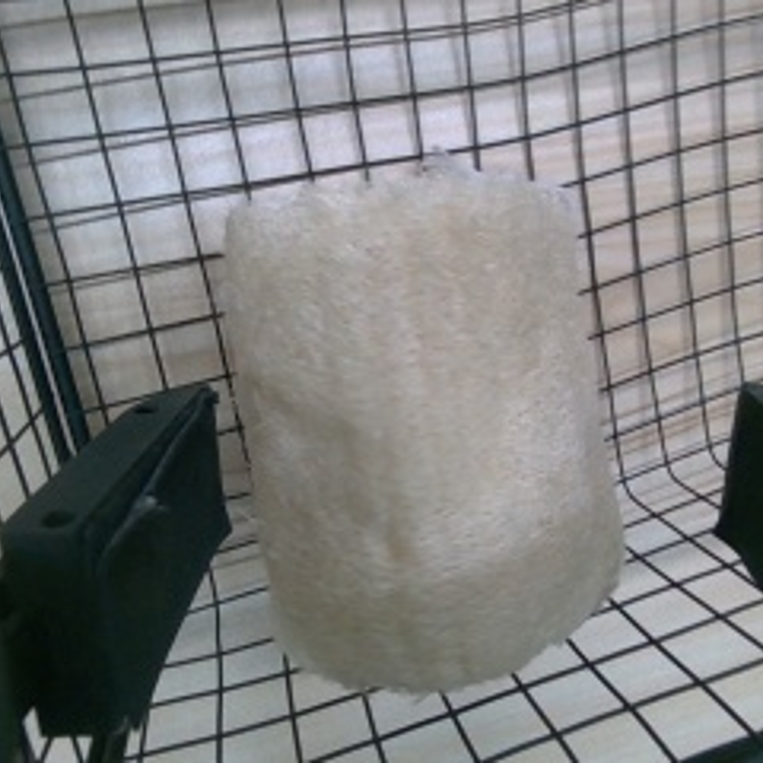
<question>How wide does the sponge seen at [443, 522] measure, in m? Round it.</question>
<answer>0.05 meters.</answer>
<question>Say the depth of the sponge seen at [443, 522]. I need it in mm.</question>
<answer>99 millimeters.</answer>
